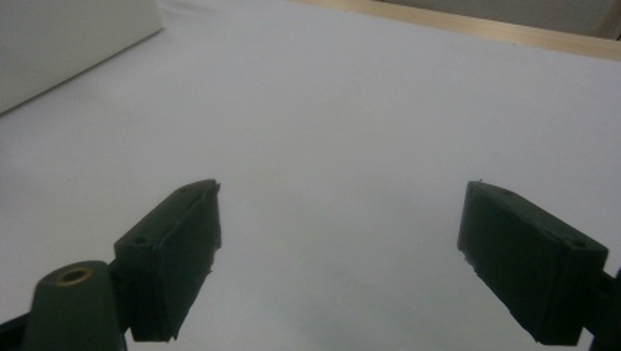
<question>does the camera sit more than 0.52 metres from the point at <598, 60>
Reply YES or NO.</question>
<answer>NO</answer>
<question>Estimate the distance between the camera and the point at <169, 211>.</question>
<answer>0.076 metres</answer>
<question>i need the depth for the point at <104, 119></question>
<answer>0.295 metres</answer>
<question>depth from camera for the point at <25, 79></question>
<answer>0.312 metres</answer>
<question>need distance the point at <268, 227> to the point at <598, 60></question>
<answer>0.354 metres</answer>
